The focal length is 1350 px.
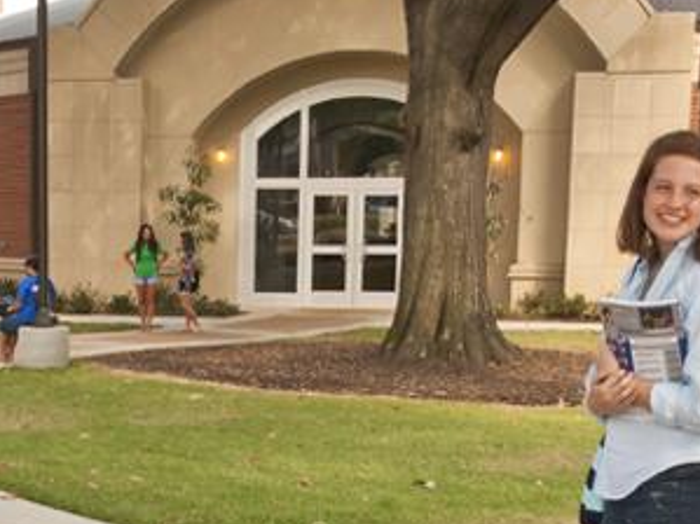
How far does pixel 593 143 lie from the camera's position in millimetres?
25607

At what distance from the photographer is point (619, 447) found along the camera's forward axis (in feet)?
12.0

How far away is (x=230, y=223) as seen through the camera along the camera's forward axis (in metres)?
26.5

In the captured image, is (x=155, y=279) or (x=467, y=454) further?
(x=155, y=279)

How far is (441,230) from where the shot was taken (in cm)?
1651

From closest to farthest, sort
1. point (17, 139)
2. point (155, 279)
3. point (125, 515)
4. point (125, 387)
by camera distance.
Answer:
1. point (125, 515)
2. point (125, 387)
3. point (155, 279)
4. point (17, 139)

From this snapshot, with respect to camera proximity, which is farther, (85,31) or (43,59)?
(85,31)

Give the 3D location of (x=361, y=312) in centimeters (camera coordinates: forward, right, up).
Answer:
(2616, 16, -97)

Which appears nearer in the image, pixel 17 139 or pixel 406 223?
pixel 406 223

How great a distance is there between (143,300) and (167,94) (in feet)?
18.1

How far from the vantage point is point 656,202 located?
3688mm

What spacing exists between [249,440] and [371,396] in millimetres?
3377

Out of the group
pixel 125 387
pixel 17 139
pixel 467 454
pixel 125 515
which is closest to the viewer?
pixel 125 515

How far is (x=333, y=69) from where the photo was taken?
87.0 ft

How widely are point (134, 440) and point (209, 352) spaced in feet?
23.0

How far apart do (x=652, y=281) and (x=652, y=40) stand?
22.7 metres

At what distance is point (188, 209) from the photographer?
25.7 metres

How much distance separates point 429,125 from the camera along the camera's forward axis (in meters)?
16.5

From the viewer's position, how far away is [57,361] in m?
16.0

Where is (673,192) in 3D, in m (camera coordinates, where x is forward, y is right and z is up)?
(3.67, 0.79, 0.17)

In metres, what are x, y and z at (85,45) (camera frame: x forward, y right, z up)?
(25.60, -5.04, 4.14)

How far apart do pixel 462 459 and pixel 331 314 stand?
14689mm

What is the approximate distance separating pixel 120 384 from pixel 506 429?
4462mm
